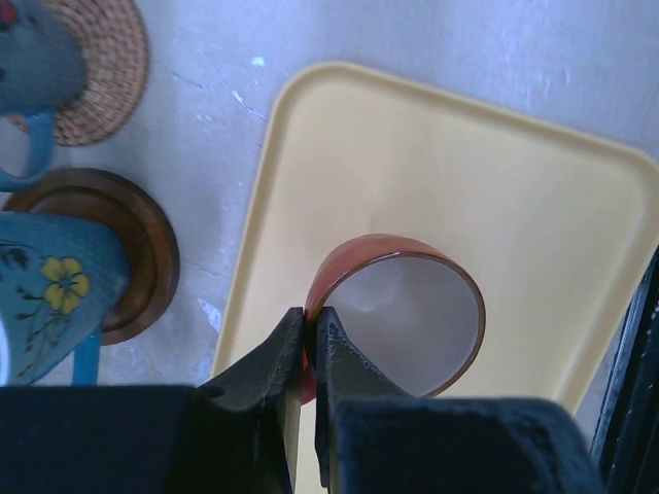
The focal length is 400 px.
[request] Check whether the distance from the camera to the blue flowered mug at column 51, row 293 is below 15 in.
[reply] Yes
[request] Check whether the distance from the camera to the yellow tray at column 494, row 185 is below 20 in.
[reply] Yes
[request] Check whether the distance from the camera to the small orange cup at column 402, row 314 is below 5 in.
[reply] No
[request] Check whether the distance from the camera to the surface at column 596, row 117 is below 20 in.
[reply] Yes
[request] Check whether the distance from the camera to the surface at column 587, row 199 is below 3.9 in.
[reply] No
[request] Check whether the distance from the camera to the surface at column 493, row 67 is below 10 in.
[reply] Yes
